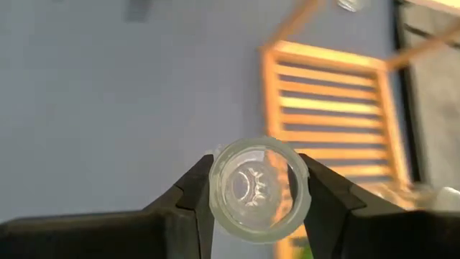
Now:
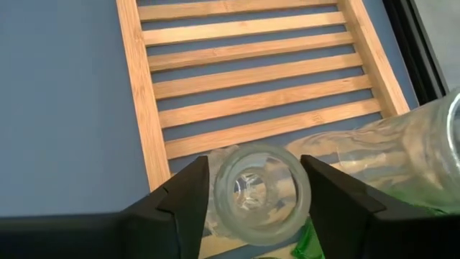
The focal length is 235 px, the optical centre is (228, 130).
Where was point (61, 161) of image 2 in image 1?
hidden
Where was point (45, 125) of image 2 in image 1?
[221, 142]
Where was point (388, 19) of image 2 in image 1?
[404, 117]
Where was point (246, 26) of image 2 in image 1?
[330, 105]
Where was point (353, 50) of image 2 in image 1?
[383, 133]
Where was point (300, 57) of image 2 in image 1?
[354, 131]
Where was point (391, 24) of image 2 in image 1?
[406, 121]
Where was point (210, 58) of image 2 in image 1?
[309, 121]
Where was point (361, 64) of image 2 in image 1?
[386, 143]
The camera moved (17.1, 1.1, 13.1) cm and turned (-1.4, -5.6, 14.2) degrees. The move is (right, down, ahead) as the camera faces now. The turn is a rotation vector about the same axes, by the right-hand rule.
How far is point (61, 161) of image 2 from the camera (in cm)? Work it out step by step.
In image 1: hidden, so can't triangulate
Depth by eye ≈ 18.1 cm
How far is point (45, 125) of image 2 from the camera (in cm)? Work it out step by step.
In image 1: (221, 142)
Lens distortion: small
With the camera's turn undone = (221, 142) rotated by (1.4, 5.6, -14.2) degrees = (246, 135)
Parallax in x = 246 − 45 = 201 px
Pixels from centre = 246 − 228 = 18 px
Depth = (focal length × move right − pixels from centre × move ahead) ÷ parallax = (235 × 17.1 − 18 × 13.1) ÷ 201 = (4018.5 − 235.8) ÷ 201 = 3782.7 ÷ 201 = 18.8 cm
